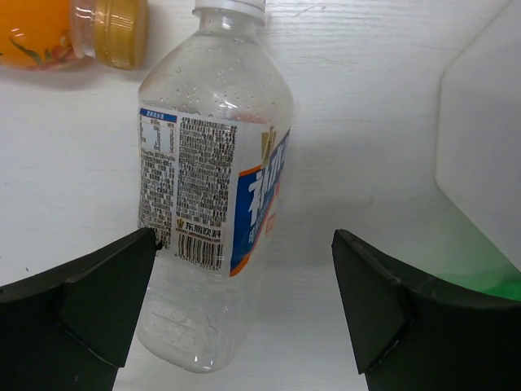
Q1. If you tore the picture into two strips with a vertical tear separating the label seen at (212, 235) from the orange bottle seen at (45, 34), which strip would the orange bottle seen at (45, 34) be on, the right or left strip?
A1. left

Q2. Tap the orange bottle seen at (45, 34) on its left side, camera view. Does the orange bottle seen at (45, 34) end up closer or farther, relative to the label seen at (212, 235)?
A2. closer

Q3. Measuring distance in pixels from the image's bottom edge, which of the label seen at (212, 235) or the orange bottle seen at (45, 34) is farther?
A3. the orange bottle

